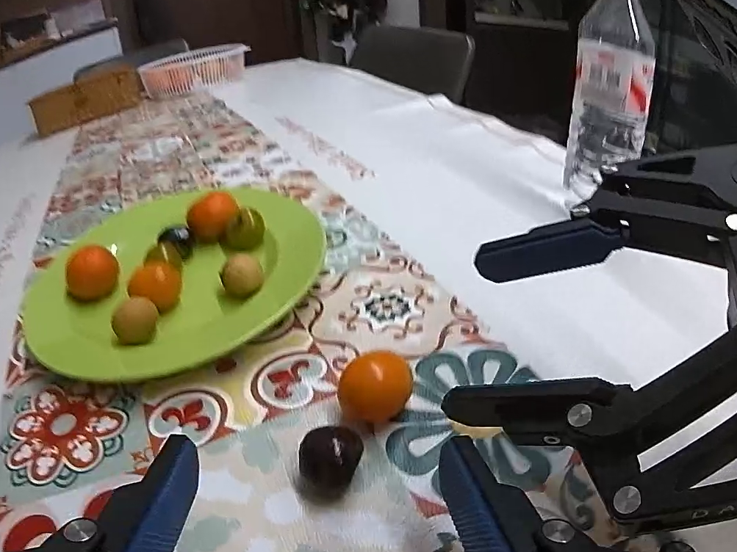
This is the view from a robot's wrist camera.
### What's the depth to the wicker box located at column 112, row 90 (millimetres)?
820 millimetres

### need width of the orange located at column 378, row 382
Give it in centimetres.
3.3 centimetres

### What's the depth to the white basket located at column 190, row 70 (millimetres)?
838 millimetres

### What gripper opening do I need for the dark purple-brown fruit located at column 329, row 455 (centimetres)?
2.4 centimetres

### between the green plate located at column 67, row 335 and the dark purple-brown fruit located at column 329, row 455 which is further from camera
The green plate

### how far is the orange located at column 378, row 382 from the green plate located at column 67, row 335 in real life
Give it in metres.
0.194 metres

